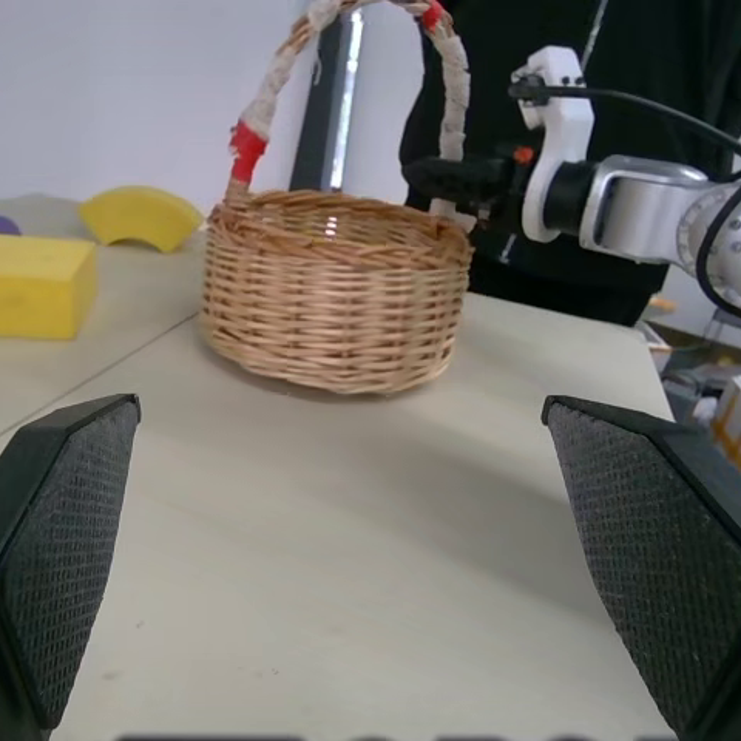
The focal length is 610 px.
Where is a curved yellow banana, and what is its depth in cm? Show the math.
Pixel: (155, 216)
Edges: (138, 240), (146, 187)
Size in the image = sqrt((146 - 138)^2 + (240 - 187)^2) = 54 px
Actual size: about 6.1 cm
Distance = focal length * actual size / size in the image = 610 * 6.1 / 54 = 68.9 cm
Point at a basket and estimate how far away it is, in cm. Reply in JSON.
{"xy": [337, 292], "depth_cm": 38.8}
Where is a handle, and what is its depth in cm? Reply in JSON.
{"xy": [250, 135], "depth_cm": 41.6}
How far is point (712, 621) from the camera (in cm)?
6.4
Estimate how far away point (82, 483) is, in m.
0.078
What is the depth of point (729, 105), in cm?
77.0
